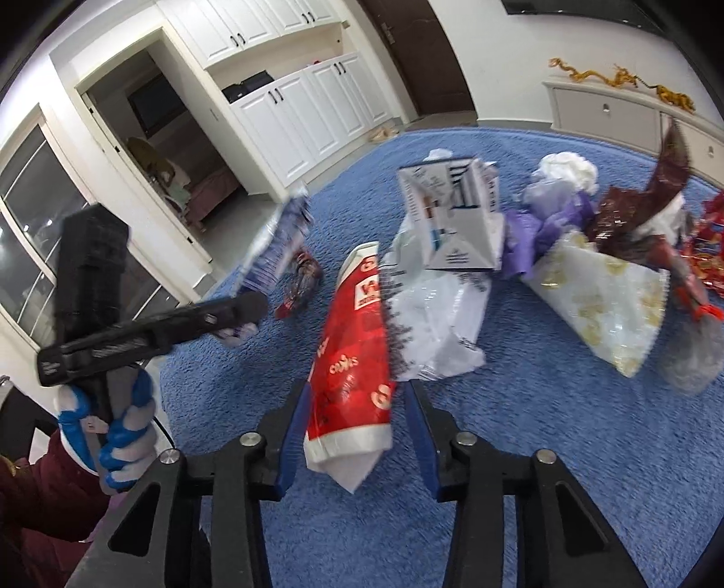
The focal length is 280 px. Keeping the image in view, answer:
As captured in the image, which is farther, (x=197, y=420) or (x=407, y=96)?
(x=407, y=96)

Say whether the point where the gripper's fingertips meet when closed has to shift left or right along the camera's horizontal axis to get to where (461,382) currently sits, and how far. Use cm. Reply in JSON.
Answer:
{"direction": "right", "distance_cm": 5.6}

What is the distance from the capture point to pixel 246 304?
0.16 m

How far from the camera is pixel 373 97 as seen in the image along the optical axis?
2.06 meters

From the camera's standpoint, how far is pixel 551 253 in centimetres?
13.4

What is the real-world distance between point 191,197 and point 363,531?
357.2cm

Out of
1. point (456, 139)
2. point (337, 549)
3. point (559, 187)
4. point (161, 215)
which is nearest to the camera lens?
point (337, 549)

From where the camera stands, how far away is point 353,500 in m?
0.12

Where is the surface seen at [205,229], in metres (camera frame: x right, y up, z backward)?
(-1.853, 1.049, -2.910)

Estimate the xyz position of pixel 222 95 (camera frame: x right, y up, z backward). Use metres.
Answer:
(-0.958, 1.553, -1.326)

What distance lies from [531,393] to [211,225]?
137.95 inches

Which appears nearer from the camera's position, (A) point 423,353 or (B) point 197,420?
(A) point 423,353

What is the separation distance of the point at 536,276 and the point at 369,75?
288.7cm

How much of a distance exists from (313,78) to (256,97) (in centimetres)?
54.8

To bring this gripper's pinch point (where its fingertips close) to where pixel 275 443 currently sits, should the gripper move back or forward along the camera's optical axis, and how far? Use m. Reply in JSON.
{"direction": "back", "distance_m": 0.053}

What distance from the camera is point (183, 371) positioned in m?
0.28

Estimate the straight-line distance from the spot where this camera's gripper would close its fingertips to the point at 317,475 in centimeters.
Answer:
6.3

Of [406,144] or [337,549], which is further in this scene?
[406,144]

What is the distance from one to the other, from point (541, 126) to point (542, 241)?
1.82 metres

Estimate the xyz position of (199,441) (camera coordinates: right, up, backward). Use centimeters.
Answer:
(-14.0, -11.2, -19.9)

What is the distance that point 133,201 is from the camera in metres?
1.25

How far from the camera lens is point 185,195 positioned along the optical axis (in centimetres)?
250.4

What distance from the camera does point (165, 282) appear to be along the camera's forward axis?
144.0 centimetres

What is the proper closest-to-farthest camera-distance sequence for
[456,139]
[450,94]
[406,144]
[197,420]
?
[197,420], [456,139], [406,144], [450,94]

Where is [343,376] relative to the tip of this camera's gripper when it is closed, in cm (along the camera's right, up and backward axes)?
(-0.8, 0.9, 0.6)

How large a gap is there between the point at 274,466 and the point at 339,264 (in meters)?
0.21

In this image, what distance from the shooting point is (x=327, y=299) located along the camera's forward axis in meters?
0.24
